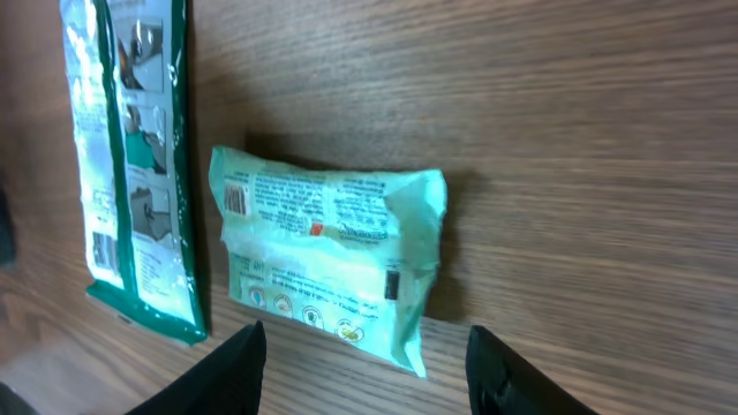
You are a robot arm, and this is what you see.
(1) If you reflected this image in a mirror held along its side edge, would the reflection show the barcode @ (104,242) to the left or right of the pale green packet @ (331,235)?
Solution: right
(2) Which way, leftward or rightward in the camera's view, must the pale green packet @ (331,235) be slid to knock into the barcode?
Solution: leftward
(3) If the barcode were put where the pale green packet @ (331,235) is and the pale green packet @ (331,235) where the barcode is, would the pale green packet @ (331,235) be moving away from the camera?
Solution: yes
